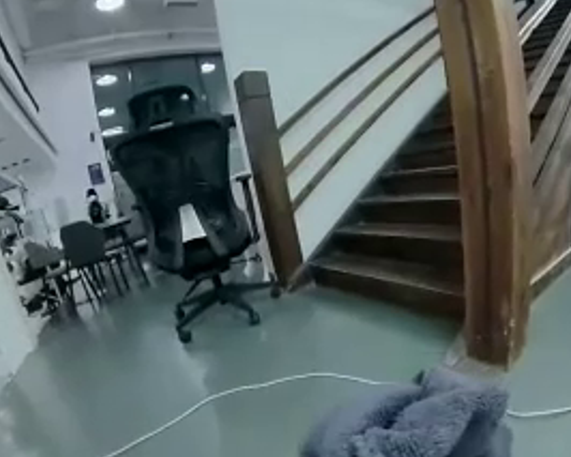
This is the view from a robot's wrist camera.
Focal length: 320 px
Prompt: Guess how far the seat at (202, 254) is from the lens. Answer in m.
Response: 1.56 m

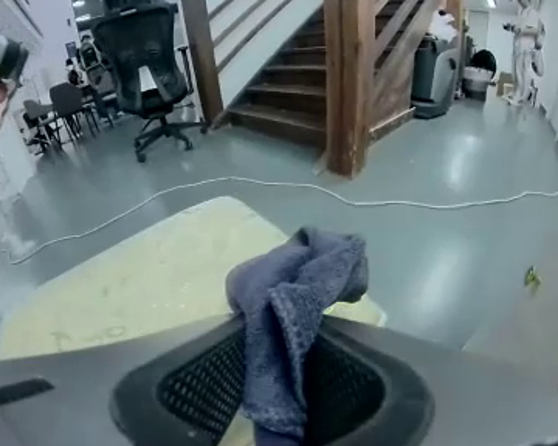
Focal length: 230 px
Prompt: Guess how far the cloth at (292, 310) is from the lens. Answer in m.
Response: 0.09 m

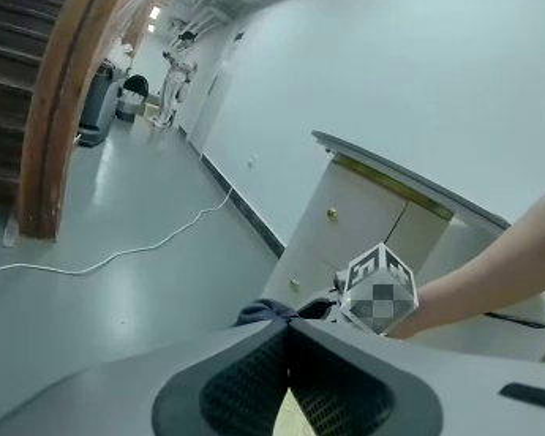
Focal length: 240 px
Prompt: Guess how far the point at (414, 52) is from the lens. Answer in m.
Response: 0.96 m

